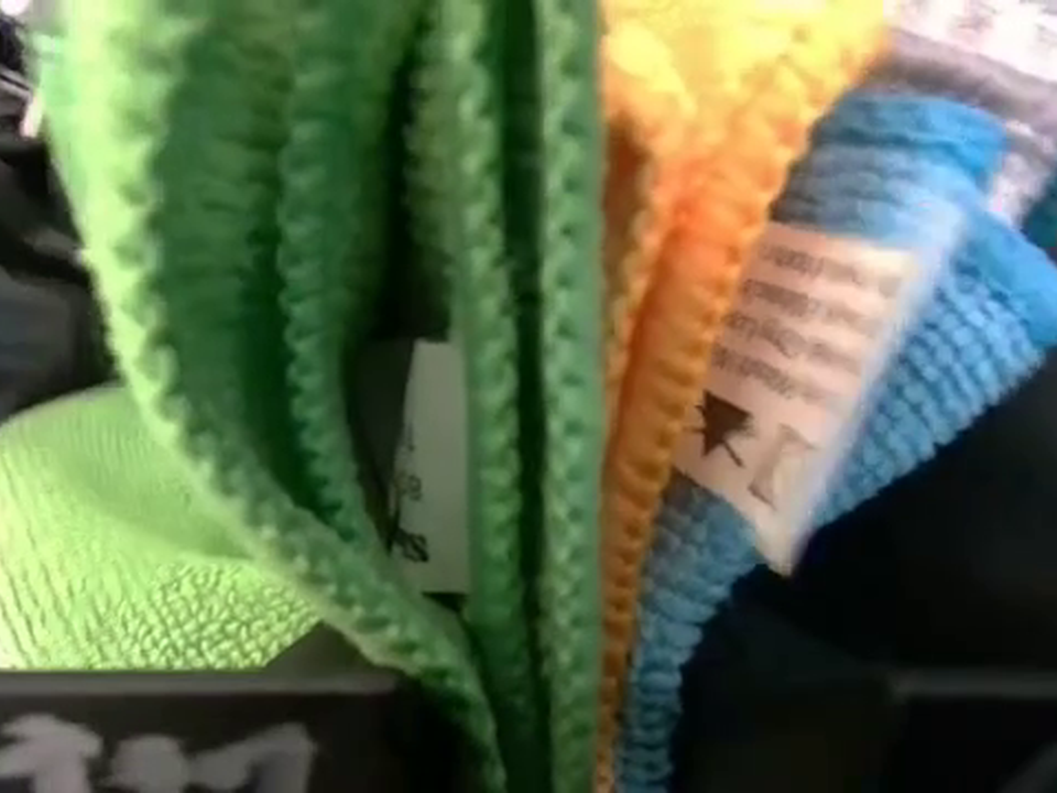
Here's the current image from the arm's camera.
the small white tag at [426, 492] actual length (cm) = 2.6
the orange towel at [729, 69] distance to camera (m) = 0.073
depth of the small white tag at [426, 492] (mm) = 76
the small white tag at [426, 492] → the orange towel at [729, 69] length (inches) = 2.1
